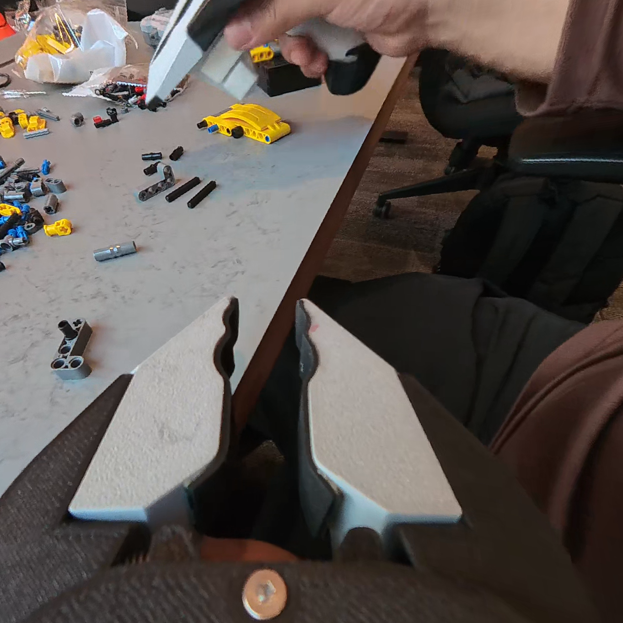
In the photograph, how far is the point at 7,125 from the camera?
349 millimetres

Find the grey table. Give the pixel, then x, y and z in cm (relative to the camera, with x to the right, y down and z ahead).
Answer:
(191, 278), at (-6.8, -1.7, 20.0)

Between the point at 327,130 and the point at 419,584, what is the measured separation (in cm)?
33.0

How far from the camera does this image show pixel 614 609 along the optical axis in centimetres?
12.7

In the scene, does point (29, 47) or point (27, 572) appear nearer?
point (27, 572)

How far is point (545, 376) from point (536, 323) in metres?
0.051

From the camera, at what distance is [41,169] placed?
28.9 cm

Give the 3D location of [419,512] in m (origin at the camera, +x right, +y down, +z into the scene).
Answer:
(0.018, 0.035, 0.064)

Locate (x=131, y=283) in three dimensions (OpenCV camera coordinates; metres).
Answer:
(-0.103, -0.015, 0.198)

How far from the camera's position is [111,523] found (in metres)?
0.056

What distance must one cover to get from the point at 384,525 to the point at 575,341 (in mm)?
253

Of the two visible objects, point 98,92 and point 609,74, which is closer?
point 609,74

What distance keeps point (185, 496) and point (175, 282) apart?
15.3cm

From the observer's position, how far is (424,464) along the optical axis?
7.3cm

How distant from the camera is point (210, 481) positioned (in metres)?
0.066

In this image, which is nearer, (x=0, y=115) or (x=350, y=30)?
(x=350, y=30)

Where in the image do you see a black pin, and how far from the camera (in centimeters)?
(67, 328), 15.6 centimeters

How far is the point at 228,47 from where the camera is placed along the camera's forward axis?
0.243 metres

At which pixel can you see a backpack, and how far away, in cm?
(542, 230), 71.0 cm

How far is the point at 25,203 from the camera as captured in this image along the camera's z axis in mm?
260
